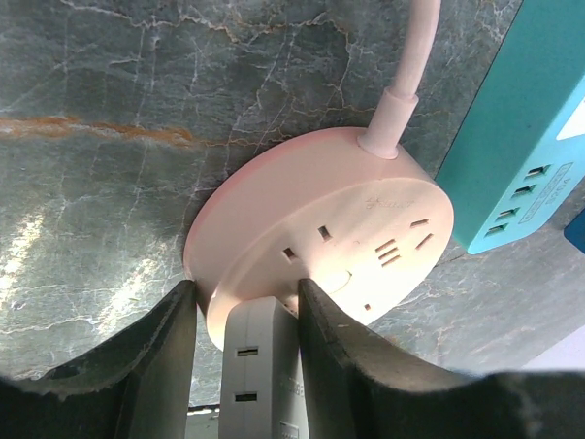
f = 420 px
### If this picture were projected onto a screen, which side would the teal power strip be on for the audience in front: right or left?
right

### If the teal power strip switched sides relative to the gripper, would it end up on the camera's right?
no

